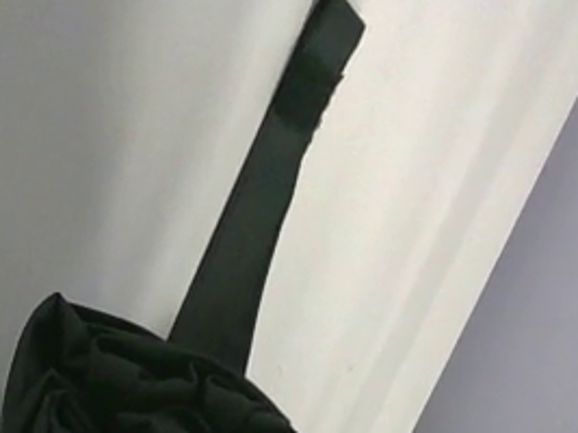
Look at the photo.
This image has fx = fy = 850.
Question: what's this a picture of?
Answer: it's a close-up of a dark strap coming out of some gathered dark fabric, against a pale surface.

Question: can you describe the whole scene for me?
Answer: a bunched-up piece of dark fabric sits in the bottom left, with a flat dark strap stretching up from it towards the top of the frame. behind them is a pale, whitish surface with soft streaks of shading. a plain greyish-purple area fills the right side, beyond a slanted edge.

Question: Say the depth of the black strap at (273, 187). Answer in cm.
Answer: 25.0

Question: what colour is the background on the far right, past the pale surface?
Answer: it's a greyish lavender.

